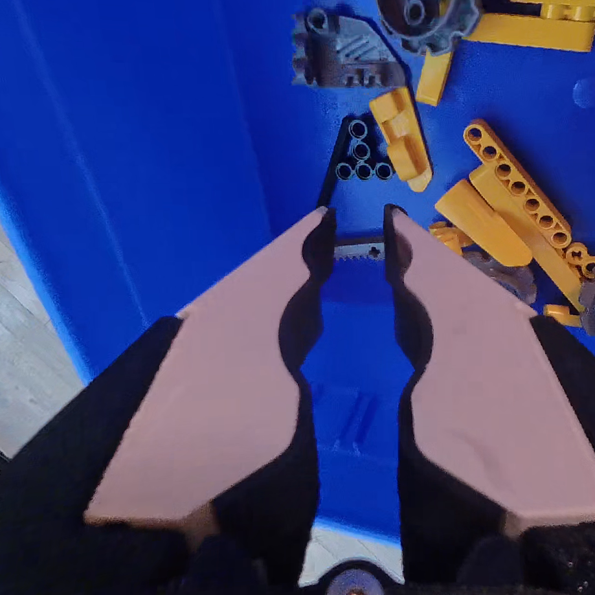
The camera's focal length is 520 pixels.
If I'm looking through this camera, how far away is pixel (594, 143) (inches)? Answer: roughly 6.2 inches
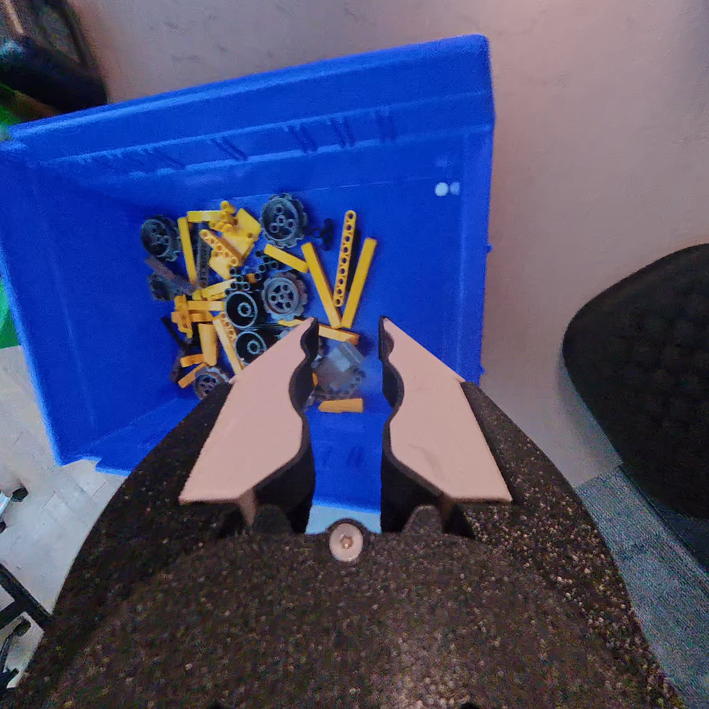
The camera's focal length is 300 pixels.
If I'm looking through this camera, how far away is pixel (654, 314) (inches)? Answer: roughly 7.3 inches
